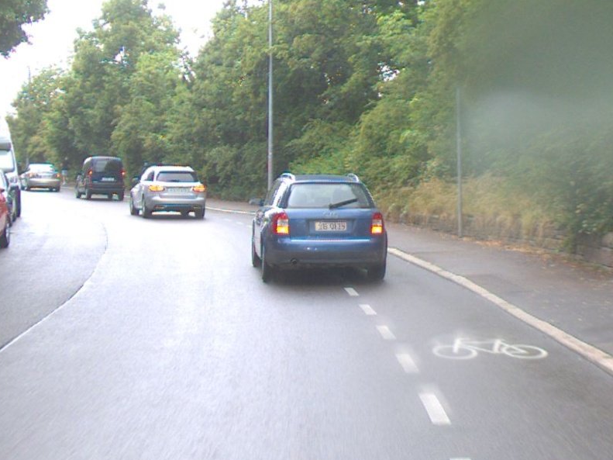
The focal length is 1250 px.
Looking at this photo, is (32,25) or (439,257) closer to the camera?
(439,257)

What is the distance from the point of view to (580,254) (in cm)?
1890

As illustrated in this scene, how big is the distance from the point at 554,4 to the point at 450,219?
11.1 metres

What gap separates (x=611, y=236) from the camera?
57.1 feet

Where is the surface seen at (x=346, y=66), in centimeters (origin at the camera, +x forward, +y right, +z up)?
(4613, 149, 577)

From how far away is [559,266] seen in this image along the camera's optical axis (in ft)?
59.1

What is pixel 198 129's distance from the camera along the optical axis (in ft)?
193

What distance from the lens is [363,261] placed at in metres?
16.4

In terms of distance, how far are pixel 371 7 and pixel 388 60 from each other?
8.57 ft

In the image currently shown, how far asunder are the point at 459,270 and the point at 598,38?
3.80m

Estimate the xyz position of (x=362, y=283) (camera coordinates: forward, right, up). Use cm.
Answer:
(1699, 76, -69)

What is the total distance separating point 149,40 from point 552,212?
51.0m

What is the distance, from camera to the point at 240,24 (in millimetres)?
54802

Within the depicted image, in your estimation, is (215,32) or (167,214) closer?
(167,214)

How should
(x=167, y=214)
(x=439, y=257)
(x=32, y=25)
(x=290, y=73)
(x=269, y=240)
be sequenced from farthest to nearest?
(x=290, y=73)
(x=167, y=214)
(x=32, y=25)
(x=439, y=257)
(x=269, y=240)

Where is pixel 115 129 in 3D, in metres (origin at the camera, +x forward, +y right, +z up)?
(77.51, -11.57, 5.82)

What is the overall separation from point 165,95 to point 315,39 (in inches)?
852

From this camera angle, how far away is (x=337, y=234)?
1635cm

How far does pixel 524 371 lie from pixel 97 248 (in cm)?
1592

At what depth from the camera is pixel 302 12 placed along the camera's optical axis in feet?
144

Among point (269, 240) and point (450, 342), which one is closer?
point (450, 342)

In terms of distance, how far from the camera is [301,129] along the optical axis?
47.5 m

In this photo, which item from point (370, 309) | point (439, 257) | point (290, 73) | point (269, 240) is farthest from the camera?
point (290, 73)
